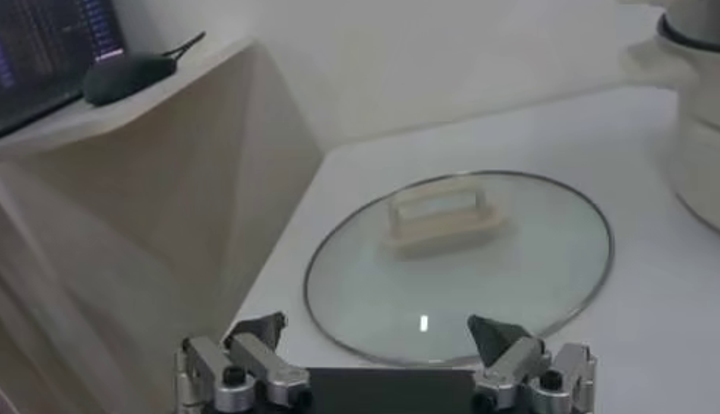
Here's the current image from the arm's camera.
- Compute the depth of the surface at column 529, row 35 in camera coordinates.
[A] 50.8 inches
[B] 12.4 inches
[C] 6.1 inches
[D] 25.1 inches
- [D]
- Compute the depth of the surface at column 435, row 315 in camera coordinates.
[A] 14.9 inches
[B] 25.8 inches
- [A]
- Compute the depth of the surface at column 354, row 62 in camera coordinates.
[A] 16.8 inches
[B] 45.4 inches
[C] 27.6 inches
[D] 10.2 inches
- [C]
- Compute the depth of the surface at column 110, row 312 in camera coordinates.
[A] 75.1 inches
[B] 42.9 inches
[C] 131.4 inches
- [B]
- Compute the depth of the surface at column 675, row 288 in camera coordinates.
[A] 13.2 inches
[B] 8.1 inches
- [A]
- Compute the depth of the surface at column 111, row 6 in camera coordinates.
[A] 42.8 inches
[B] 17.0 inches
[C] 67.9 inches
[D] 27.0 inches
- [D]
